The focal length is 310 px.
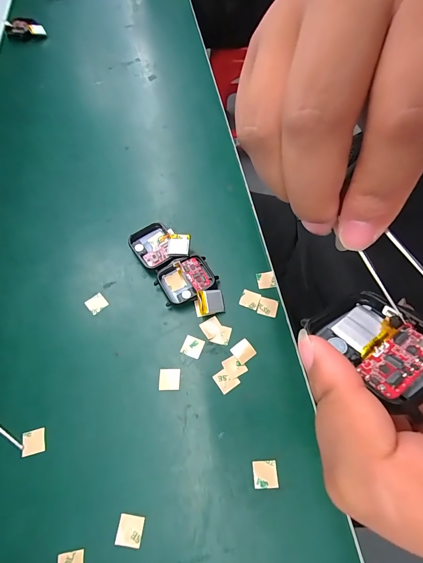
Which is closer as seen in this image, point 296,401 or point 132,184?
point 296,401

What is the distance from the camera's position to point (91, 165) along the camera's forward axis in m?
0.339

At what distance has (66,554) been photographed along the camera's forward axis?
186 mm

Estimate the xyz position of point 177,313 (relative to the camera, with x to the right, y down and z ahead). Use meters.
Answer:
(-0.029, 0.026, 0.256)

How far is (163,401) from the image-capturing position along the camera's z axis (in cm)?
22.4

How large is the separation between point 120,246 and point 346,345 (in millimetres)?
229

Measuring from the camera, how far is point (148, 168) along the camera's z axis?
336mm

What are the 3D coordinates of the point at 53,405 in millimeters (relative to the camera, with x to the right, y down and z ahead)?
(-115, 90, 225)

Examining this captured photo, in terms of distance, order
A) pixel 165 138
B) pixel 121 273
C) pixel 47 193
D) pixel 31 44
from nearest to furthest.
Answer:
1. pixel 121 273
2. pixel 47 193
3. pixel 165 138
4. pixel 31 44

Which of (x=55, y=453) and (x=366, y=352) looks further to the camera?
(x=55, y=453)

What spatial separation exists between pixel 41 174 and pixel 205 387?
28.6 centimetres

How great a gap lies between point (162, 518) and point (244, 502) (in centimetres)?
5.2

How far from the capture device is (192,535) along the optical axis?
0.188 m

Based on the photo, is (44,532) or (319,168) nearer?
(319,168)

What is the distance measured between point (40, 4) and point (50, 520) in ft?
2.361

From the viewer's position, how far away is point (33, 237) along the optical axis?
0.975 feet

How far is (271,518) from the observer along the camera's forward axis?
0.628ft

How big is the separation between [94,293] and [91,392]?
0.273ft

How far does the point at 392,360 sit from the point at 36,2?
73.8 centimetres

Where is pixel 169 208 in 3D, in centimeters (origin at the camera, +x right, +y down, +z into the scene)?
(-4.2, -7.3, 30.8)

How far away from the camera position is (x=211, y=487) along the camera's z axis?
0.199m

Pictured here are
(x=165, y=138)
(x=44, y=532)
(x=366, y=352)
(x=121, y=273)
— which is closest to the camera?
(x=366, y=352)

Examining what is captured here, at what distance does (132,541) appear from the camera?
18.8 cm
